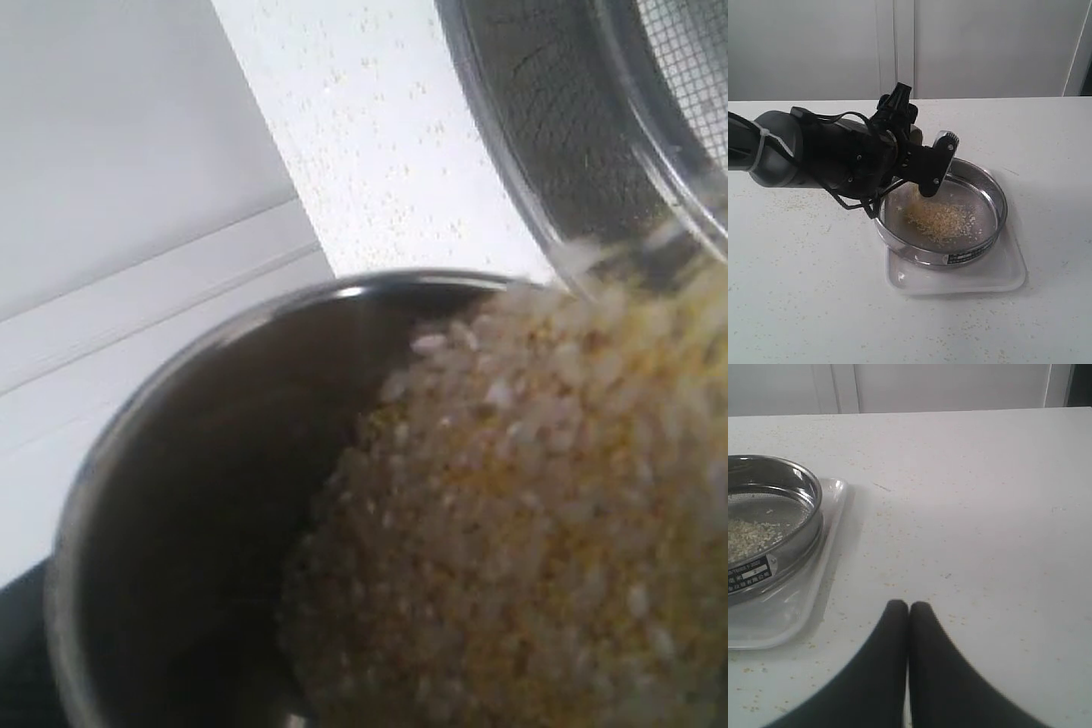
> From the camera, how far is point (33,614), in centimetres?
~7.6 centimetres.
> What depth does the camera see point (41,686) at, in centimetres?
~7.4 centimetres.
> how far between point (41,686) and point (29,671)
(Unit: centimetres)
~0.3 centimetres.
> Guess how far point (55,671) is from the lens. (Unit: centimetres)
~7.5 centimetres.
